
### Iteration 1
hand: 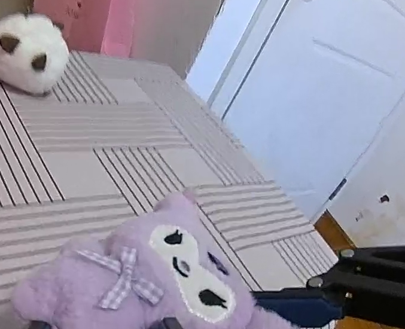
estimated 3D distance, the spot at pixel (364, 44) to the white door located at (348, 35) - 9.5 centimetres
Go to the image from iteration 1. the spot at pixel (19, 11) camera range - 119.7 centimetres

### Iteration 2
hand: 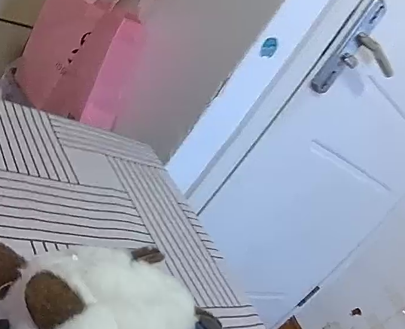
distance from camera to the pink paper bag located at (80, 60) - 83.8 centimetres

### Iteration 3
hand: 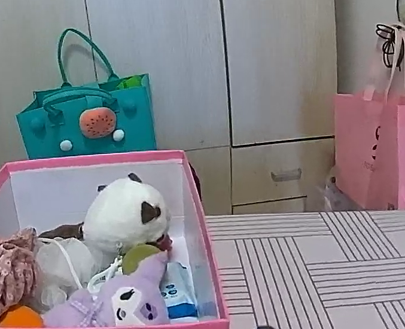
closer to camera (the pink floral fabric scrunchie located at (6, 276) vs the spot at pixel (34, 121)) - The pink floral fabric scrunchie located at (6, 276)
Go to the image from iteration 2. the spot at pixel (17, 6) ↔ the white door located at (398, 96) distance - 97.6 centimetres
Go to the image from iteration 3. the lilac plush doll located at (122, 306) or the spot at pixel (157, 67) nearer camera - The lilac plush doll located at (122, 306)
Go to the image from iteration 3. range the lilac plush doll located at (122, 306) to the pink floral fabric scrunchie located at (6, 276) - 9.7 centimetres
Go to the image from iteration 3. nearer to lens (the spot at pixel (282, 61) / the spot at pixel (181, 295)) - The spot at pixel (181, 295)
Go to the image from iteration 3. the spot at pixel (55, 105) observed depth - 94.8 centimetres
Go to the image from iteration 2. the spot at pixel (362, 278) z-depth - 147.9 centimetres
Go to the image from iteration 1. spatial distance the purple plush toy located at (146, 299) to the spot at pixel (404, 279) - 12.5 centimetres
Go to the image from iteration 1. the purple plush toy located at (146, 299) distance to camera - 15.8 centimetres
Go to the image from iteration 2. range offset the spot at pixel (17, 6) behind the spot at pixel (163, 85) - 26.2 centimetres
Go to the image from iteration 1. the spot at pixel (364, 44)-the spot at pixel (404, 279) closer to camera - The spot at pixel (404, 279)
